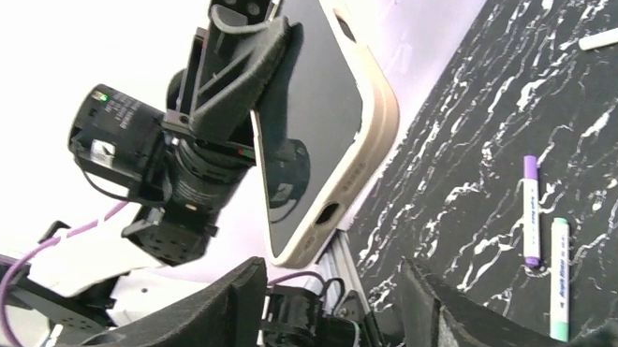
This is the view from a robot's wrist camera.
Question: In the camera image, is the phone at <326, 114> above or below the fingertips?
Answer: Above

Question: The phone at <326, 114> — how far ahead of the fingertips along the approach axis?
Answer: 2.4 cm

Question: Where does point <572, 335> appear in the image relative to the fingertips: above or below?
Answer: Below

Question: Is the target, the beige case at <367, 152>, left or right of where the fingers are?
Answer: Right

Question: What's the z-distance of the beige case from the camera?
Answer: 10.8 cm

